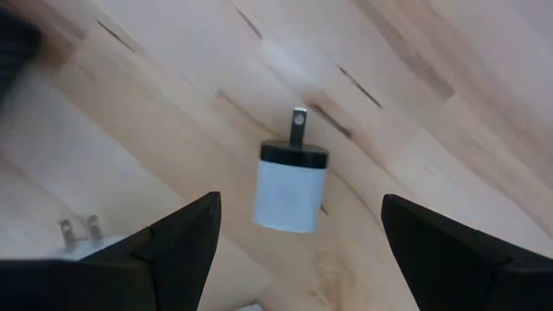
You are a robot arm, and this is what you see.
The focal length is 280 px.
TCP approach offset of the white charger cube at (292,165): 1.2 centimetres
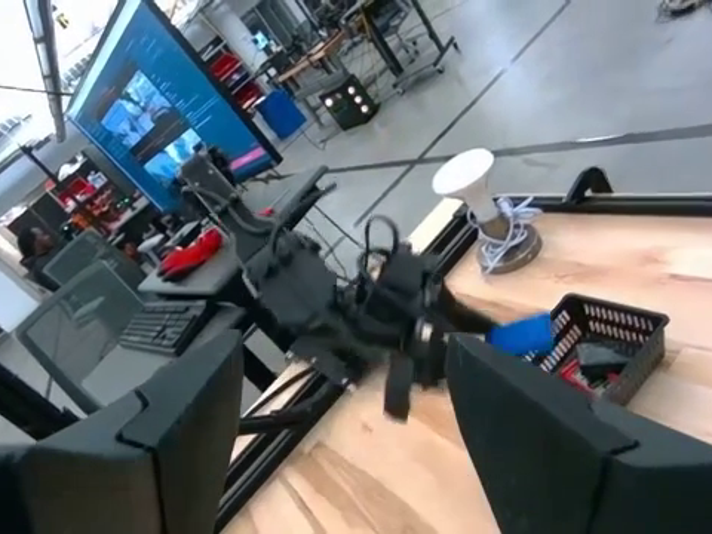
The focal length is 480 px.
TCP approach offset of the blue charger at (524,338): 27.9 centimetres
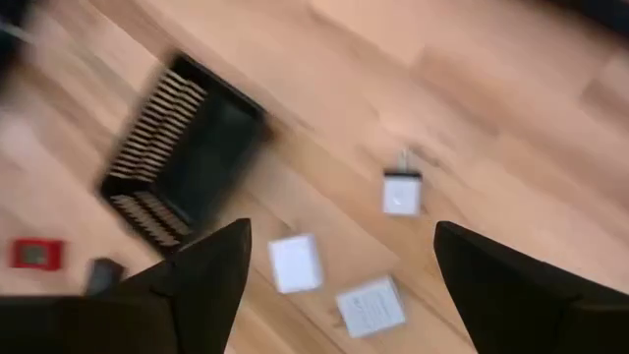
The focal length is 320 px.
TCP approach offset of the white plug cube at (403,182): 12.8 centimetres
